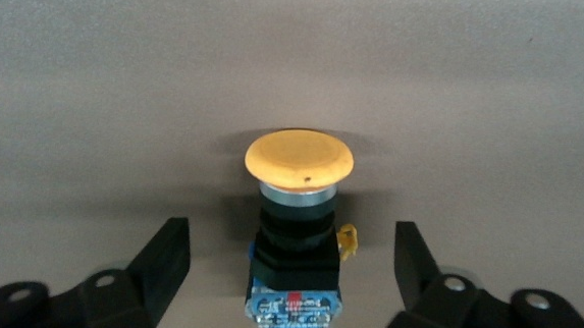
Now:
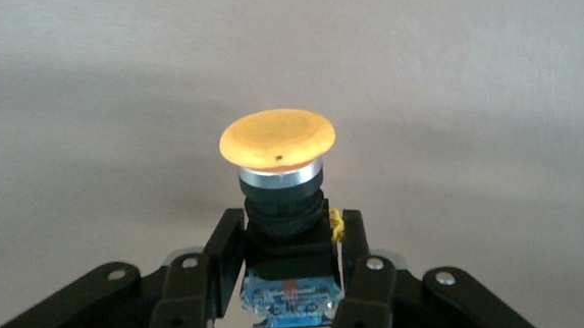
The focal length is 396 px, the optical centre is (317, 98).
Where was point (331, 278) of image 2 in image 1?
moved
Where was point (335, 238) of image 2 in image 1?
moved
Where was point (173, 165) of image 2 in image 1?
[68, 101]
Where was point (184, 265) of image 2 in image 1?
on the gripper
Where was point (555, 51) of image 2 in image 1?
out of view
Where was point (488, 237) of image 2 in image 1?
out of view
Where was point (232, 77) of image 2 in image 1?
out of view
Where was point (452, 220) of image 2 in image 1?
[539, 148]
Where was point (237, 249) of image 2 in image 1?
on the gripper
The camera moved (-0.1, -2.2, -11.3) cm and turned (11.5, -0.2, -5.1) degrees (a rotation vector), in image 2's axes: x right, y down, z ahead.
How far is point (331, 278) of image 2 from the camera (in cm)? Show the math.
In image 1: it moved, so can't triangulate
Estimated depth ≈ 13.7 cm
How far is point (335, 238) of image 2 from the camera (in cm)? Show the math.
In image 1: it moved, so can't triangulate
Estimated depth ≈ 14.1 cm
